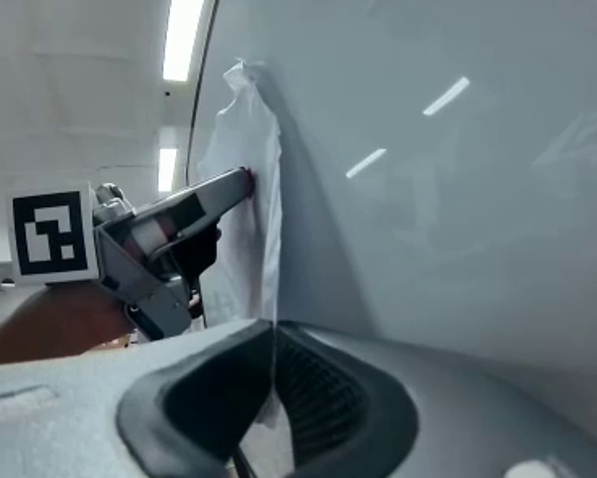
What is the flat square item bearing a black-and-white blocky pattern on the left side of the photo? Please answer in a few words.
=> A fiducial marker
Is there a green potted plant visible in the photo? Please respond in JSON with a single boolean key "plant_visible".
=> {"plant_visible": false}
What's the distance from my viewpoint to the point at column 123, row 57?
=> 179.3 cm.
Which sits closer to the camera, the point at column 55, row 145 or the point at column 306, row 46, in this frame?
=> The point at column 306, row 46.
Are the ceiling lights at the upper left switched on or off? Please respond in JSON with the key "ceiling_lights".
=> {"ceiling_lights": "on"}
Estimate the camera's range to the point at column 164, row 211.
=> 17.7 cm.
I'd like the distance from the camera to the paper @ column 261, row 193.
=> 18.4 cm.
